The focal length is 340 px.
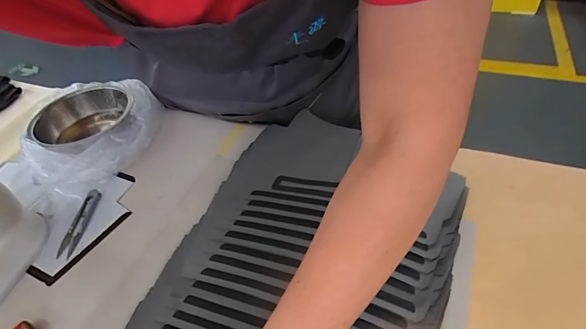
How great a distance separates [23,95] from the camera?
2.300 ft

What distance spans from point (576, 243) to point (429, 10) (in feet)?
1.13

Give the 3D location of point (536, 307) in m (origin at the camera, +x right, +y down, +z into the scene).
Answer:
(0.243, 0.143, 0.344)

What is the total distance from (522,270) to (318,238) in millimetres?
254

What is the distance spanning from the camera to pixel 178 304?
1.239 ft

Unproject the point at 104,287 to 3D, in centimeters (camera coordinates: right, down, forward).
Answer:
(-22.3, 14.5, 40.8)

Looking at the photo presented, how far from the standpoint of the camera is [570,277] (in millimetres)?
362

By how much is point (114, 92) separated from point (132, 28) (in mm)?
389

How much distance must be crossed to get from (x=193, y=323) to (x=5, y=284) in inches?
9.48

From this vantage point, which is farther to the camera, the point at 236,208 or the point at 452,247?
the point at 236,208

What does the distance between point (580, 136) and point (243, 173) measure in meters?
1.70

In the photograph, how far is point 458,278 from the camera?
1.198ft

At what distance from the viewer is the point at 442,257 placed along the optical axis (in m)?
0.38

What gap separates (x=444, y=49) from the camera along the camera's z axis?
213 millimetres

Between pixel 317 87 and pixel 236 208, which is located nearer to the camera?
pixel 236 208

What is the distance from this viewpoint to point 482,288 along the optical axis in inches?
14.20

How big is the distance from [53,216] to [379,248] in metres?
0.46

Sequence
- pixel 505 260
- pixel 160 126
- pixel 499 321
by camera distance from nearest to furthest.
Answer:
1. pixel 499 321
2. pixel 505 260
3. pixel 160 126

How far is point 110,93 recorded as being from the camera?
0.57 meters

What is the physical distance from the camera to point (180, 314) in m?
0.37

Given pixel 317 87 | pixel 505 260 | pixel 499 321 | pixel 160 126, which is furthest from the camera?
pixel 160 126

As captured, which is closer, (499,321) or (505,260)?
(499,321)

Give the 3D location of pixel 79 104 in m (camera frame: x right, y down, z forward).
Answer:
(-0.343, -0.097, 0.554)
